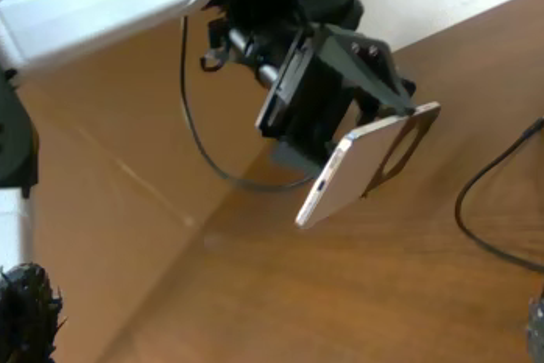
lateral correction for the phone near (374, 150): right
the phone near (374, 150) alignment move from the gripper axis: right: 4.8 centimeters, then down: 9.4 centimeters
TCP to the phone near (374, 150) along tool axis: 22.4 centimeters
